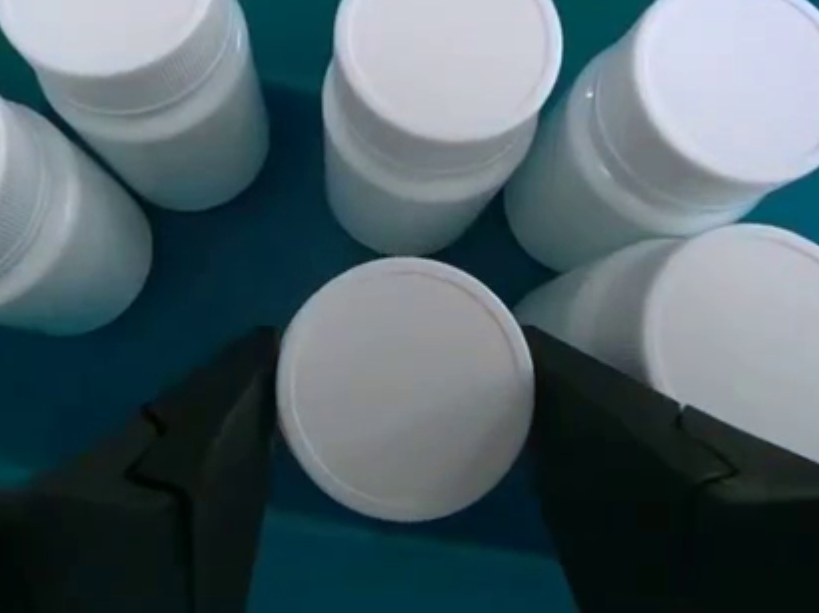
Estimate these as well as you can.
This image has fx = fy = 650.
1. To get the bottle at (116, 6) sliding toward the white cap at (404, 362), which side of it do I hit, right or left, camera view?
left
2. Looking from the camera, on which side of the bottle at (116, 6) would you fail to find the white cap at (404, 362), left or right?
left
